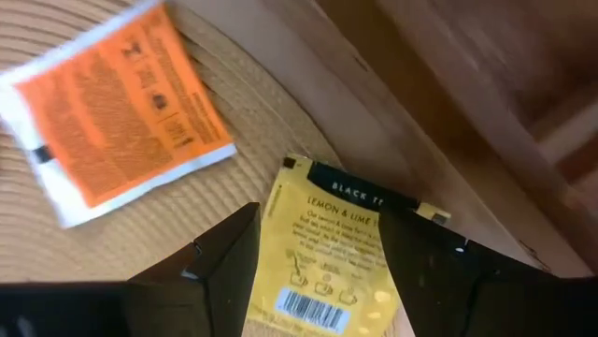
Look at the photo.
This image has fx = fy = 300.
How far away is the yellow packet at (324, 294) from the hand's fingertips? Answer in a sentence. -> I'd put it at 0.039 metres.
